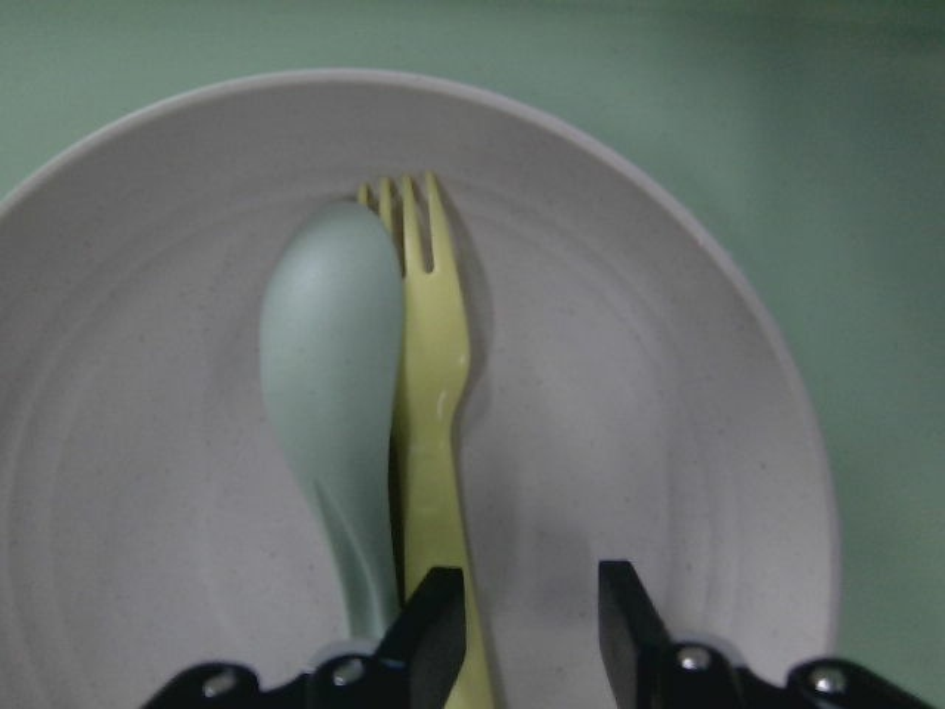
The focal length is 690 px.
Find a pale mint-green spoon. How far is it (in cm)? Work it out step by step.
Location: (332, 306)
Edge pixels: (270, 418), (390, 420)
Apparent size = √((390 - 270)² + (420 - 418)²) = 120 px
Real size ≈ 2.7 cm
Distance from the camera = focal length · real size / apparent size = 690 · 2.7 / 120 = 15.5 cm
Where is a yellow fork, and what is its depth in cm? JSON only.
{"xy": [434, 361], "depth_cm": 15.8}
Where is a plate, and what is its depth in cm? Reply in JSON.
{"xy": [638, 424], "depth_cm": 16.3}
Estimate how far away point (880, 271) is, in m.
0.166
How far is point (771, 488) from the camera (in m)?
0.155
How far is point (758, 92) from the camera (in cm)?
16.7
